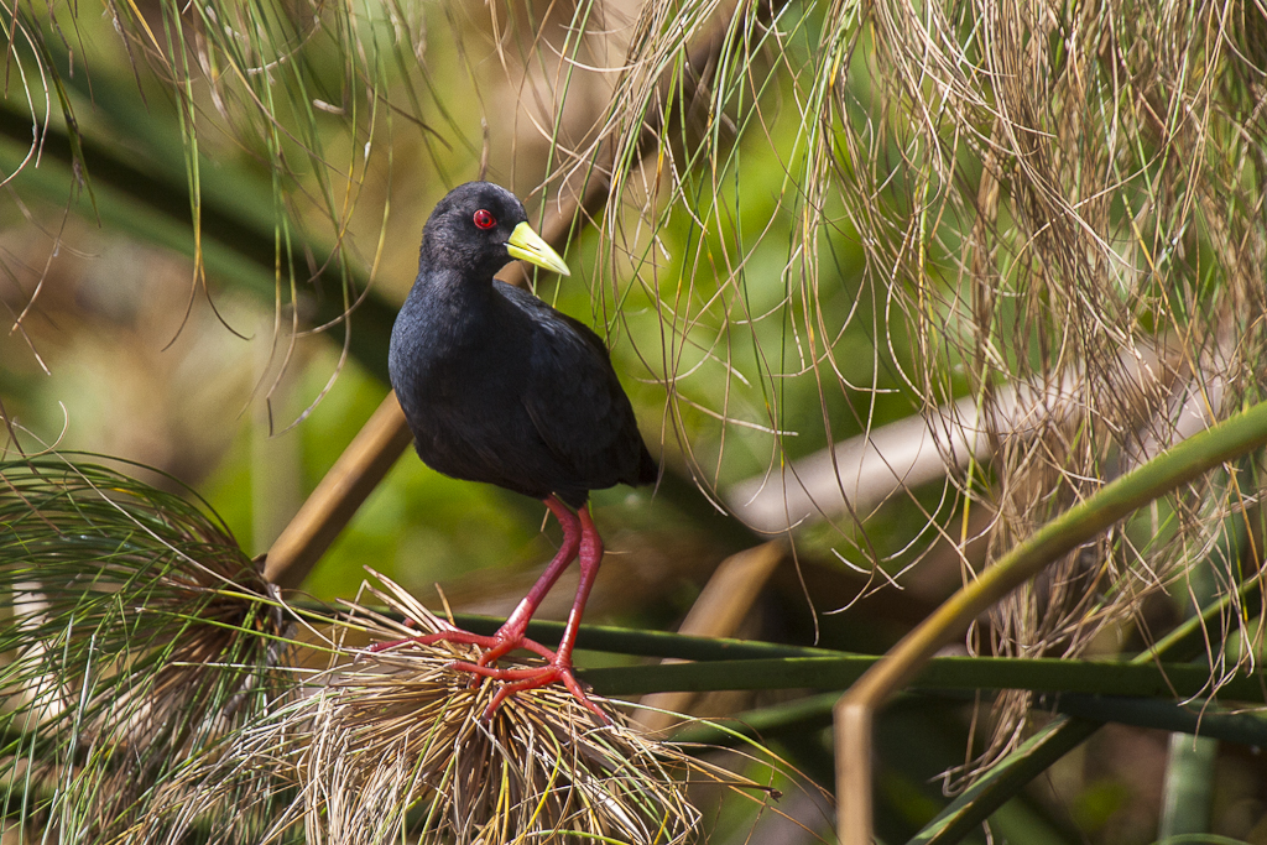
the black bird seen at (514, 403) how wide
67 millimeters.

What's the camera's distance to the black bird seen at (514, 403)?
470 millimeters.

